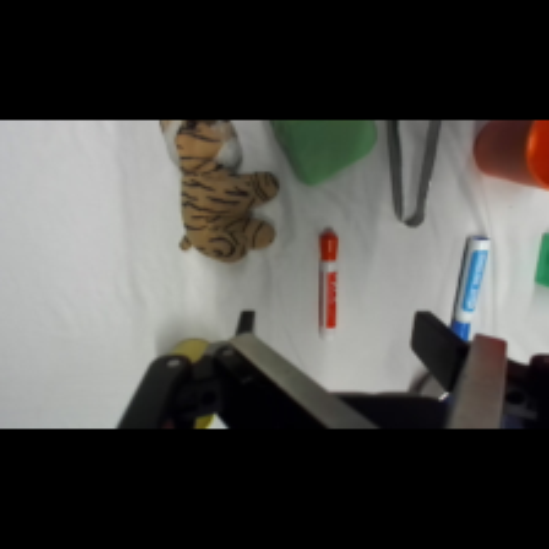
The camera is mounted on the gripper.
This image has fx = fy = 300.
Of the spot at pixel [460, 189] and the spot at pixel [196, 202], the spot at pixel [460, 189] is lower.
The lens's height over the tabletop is 31.7 centimeters.
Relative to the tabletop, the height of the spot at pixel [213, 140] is 4.9 centimeters.
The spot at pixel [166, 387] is 24.3 centimeters above the tabletop.
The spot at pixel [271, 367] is 23.8 centimeters above the tabletop.
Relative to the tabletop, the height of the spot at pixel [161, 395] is 24.7 centimeters.
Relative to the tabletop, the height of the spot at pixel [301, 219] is 0.0 centimeters.
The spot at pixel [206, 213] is 5.8 centimeters above the tabletop.
